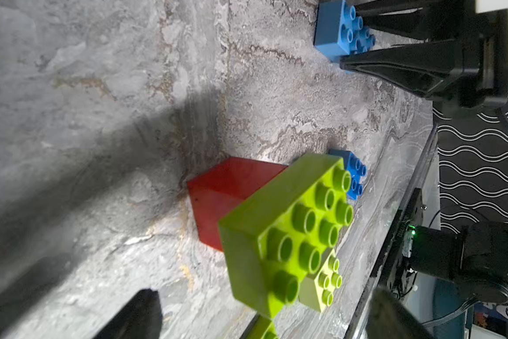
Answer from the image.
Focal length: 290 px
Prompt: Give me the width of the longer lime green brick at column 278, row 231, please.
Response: 0.037 m

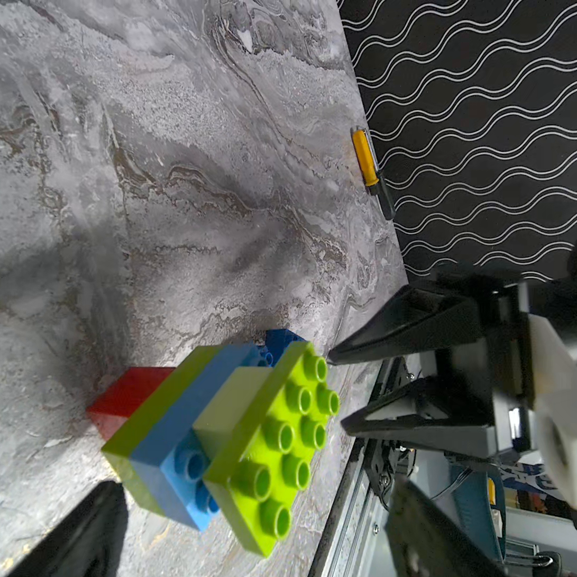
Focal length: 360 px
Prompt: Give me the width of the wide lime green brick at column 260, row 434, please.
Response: 0.042 m

